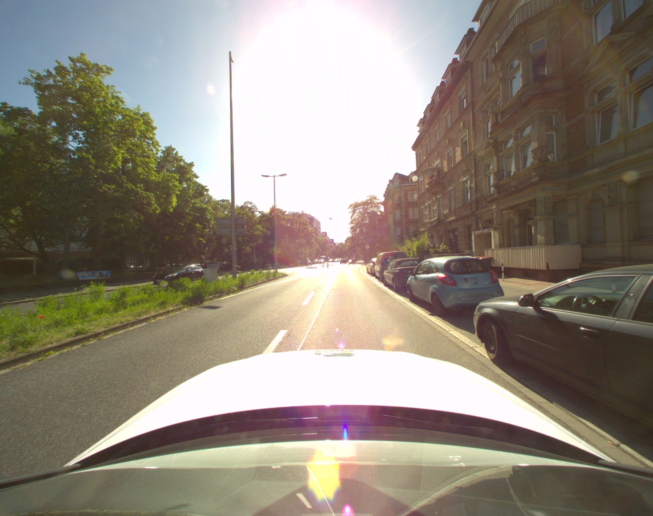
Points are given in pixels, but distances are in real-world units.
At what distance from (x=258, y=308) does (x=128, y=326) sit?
3.13 m

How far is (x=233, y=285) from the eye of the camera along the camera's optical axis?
11.3 meters

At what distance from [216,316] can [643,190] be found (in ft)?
47.1

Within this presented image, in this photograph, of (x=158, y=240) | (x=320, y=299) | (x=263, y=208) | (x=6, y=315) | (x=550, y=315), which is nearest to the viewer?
(x=550, y=315)

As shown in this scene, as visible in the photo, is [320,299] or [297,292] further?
[297,292]

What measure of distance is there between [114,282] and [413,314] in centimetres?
2547

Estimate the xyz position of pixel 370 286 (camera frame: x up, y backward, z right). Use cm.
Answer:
(-157, -1288, 206)

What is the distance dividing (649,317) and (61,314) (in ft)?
31.5

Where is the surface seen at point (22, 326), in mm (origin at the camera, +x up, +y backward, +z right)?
(-1308, -4654, -5888)

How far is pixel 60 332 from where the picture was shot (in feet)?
15.0

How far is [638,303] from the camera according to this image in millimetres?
1945

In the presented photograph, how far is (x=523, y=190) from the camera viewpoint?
11.5 m

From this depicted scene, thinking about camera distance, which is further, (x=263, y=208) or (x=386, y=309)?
(x=263, y=208)

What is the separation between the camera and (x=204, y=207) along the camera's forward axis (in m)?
32.5

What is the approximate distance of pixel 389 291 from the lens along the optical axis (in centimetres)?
1102

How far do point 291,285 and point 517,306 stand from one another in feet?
39.9

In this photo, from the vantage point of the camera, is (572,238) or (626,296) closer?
(626,296)

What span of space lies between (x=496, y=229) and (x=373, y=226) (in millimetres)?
49905

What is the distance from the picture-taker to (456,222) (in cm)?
2153

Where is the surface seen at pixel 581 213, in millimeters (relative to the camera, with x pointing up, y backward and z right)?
(1772, -10237, 10491)

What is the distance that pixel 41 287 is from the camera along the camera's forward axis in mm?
16455

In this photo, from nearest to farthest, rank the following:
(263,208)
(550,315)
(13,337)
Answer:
(550,315) → (13,337) → (263,208)

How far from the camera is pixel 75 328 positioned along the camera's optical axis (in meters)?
4.88
